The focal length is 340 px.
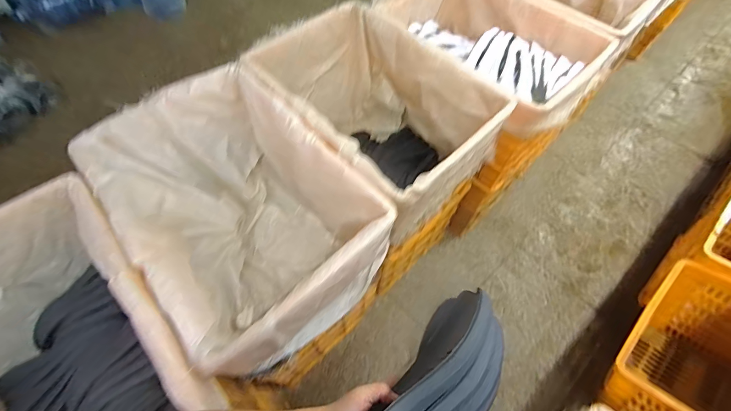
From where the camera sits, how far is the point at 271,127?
1.04m

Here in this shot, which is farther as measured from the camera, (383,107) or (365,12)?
(383,107)

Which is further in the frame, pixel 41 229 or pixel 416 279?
pixel 416 279

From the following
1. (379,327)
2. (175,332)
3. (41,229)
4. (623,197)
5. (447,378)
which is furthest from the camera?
(623,197)

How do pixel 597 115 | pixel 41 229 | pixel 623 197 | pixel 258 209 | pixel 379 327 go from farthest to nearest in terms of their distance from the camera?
pixel 597 115, pixel 623 197, pixel 379 327, pixel 258 209, pixel 41 229

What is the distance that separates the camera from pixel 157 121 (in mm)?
880

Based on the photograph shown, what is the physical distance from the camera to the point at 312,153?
0.83 m

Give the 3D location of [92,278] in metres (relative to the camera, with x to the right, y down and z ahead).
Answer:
(-0.715, 0.191, 0.881)

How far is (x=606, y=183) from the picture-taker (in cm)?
178.8

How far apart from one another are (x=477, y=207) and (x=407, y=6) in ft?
2.63

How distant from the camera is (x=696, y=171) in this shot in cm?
185.4

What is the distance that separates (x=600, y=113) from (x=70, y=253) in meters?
2.54

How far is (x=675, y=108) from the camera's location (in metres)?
2.09

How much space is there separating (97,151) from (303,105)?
1.637 feet

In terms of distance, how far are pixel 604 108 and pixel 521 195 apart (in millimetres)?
882

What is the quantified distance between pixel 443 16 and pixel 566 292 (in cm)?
129.2

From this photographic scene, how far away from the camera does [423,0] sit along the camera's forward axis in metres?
1.26

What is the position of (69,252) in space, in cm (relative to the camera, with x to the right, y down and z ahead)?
(-74.2, 11.7, 84.4)

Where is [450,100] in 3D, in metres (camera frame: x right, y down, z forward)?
(0.254, -0.316, 1.011)

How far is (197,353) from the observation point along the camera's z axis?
570 mm

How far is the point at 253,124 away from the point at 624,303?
172.0 centimetres

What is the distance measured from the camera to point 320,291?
0.65 meters

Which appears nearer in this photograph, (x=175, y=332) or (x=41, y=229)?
(x=175, y=332)
